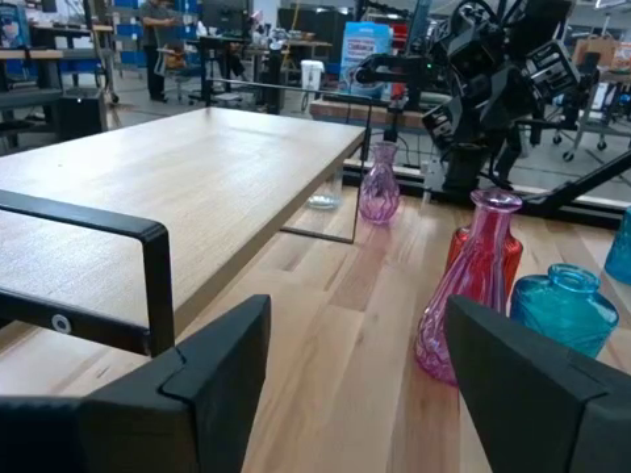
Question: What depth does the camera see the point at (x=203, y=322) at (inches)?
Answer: ~15.0 inches

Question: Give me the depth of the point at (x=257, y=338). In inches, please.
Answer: ~3.6 inches

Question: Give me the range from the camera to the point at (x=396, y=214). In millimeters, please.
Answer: ~649 millimeters

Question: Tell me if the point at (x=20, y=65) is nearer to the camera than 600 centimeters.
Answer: yes

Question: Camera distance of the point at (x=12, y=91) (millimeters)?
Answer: ~3300 millimeters

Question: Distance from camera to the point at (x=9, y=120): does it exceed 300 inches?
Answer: no

